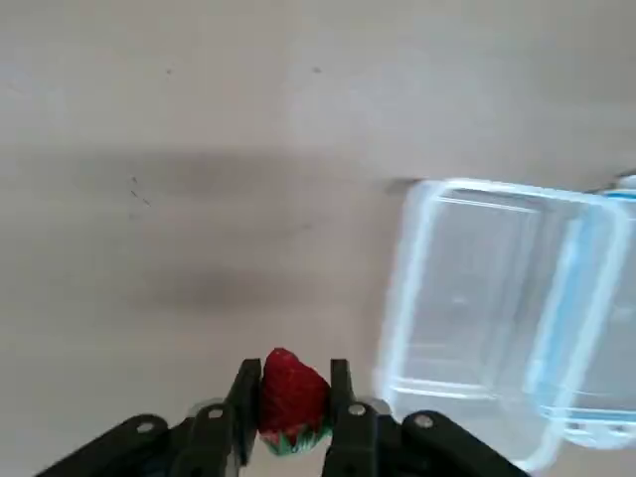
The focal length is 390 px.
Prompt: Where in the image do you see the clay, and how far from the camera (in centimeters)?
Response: not in frame

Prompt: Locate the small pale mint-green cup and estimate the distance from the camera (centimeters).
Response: small pale mint-green cup not found

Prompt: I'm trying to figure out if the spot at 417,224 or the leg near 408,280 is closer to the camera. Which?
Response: not in this picture

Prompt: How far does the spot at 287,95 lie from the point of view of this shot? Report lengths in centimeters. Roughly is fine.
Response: 27 cm

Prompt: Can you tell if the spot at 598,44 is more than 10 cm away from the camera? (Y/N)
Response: Y

